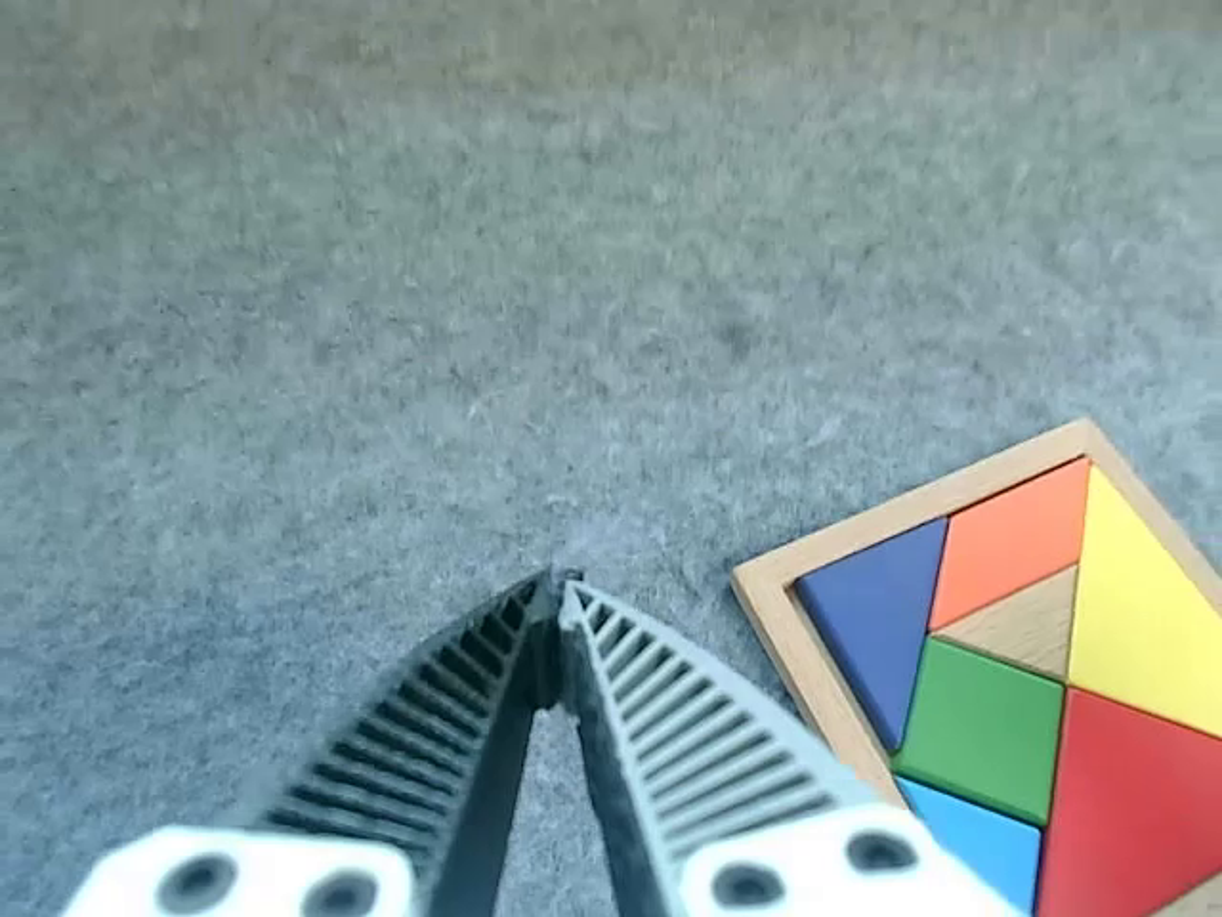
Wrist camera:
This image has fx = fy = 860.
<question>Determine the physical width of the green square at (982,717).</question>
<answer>1.4 inches</answer>
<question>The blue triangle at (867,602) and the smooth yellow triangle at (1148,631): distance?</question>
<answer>2.9 inches</answer>
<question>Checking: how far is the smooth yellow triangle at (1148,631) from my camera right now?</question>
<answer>8.8 inches</answer>
